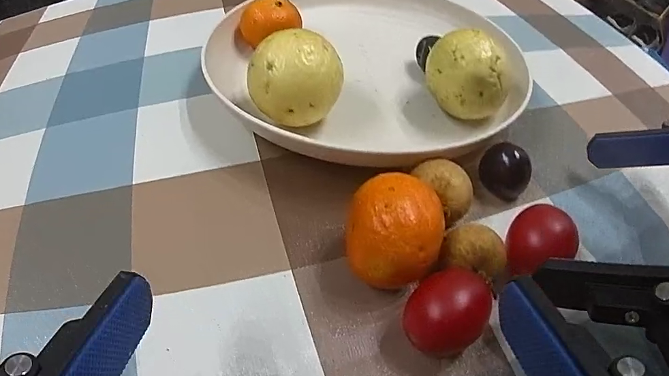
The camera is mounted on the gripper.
Asked which side of the orange at column 395, row 227 the dark plum at column 505, row 169 is on, which answer would be the truth, right or left?
a: right b: left
Answer:
a: right
From the camera's perspective, is 'to the right of the dark plum at column 505, row 169' a wrong description of where the orange at column 395, row 227 is?
a: no b: yes
Answer:
b: yes
If the image is read out row by row starting from the top, is the dark plum at column 505, row 169 reached before the orange at column 395, row 227?
a: no b: yes
Answer:
b: yes
